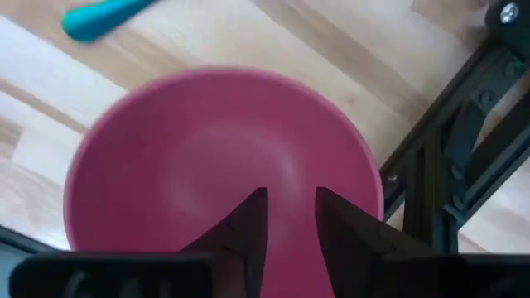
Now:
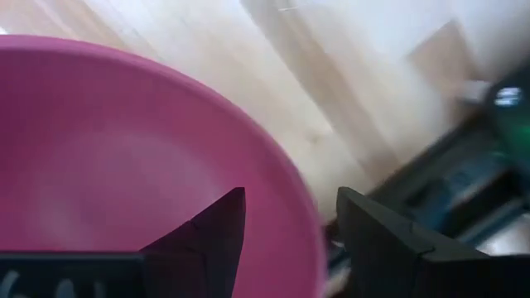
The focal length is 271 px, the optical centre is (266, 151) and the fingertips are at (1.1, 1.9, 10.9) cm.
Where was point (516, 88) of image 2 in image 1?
[511, 4]
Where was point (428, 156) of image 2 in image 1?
[454, 87]
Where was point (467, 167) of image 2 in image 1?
[491, 85]
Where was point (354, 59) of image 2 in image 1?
[364, 27]
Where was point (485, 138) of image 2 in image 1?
[501, 55]
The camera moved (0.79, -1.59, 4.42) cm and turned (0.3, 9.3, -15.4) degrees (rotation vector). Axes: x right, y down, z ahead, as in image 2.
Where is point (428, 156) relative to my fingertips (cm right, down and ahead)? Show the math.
Same point in image 1: (454, 87)
Lens distortion: small
With the camera's turn undone = (454, 87) rotated by (-0.3, -9.3, 15.4) degrees = (404, 136)
Parallax in x = 404 − 428 = -24 px
Pixels from centre = 404 − 266 = 138 px
Depth = (focal length × move right − pixels from centre × move ahead) ÷ parallax = (271 × 0.79 − 138 × 4.42) ÷ (-24) = (214.09 − 609.96) ÷ (-24) = -395.87 ÷ (-24) = 16.5 cm
Right of the camera = (x − centre x) × depth ÷ focal length = (428 − 266) × 16.5 ÷ 271 = 9.9 cm
Down from the camera = (y − centre y) × depth ÷ focal length = (156 − 151) × 16.5 ÷ 271 = 0.3 cm
From the fingertips = (right, down, depth) − fingertips = (9.9, 0.3, 16.5) − (1.1, 1.9, 10.9) = (8.8, -1.6, 5.6) cm
Would closing now pinch that exact spot? no
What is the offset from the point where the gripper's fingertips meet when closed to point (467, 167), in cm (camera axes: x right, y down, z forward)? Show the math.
Same point in image 1: (491, 85)
Lens distortion: small
With the camera's turn undone = (491, 85) rotated by (-0.3, -9.3, 15.4) degrees = (433, 143)
Parallax in x = 433 − 467 = -34 px
Pixels from centre = 433 − 266 = 167 px
Depth = (focal length × move right − pixels from centre × move ahead) ÷ parallax = (271 × 0.79 − 167 × 4.42) ÷ (-34) = (214.09 − 738.14) ÷ (-34) = -524.05 ÷ (-34) = 15.4 cm
Right of the camera ≈ 11.6 cm
Down from the camera ≈ 0.9 cm
From the fingertips = (right, down, depth) − fingertips = (11.6, 0.9, 15.4) − (1.1, 1.9, 10.9) = (10.5, -1.0, 4.5) cm
Would closing now pinch that exact spot? no
